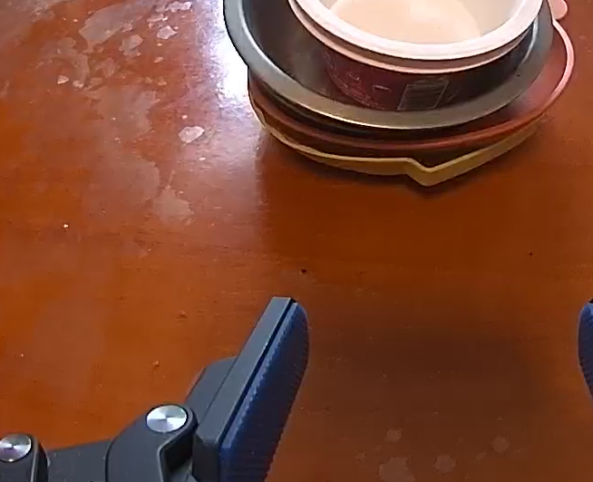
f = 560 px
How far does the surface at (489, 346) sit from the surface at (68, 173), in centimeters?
21.2 centimeters.
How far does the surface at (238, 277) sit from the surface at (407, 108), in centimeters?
9.5 centimeters.
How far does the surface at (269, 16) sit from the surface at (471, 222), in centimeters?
12.8 centimeters.
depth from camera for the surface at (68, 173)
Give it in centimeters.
26.7 centimeters.
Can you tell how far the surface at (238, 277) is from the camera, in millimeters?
227 millimeters.
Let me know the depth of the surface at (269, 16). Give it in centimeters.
23.2 centimeters.
